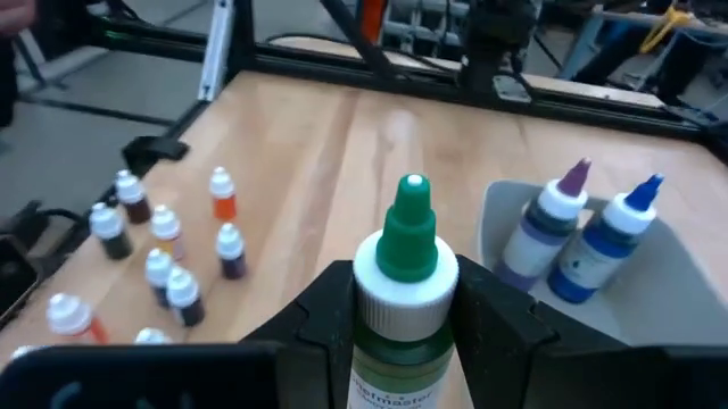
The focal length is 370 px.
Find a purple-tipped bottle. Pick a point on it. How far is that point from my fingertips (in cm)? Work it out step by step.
Where the fingertips would meet: pixel (401, 269), depth ≈ 10.9 cm
Purple-tipped bottle: pixel (549, 220), depth ≈ 25.1 cm
Forward = object depth − fingertip depth = 25.1 − 10.9 = 14.2 cm
Right of the fingertips ≈ 11.5 cm
Down from the fingertips ≈ -0.9 cm
Straight-line distance = √(forward² + right² + down²) = √(14.2² + 11.5² + (-0.9)²) = 18.3 cm
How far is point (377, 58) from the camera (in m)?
0.533
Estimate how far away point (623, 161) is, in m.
0.497
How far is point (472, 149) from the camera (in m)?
0.470
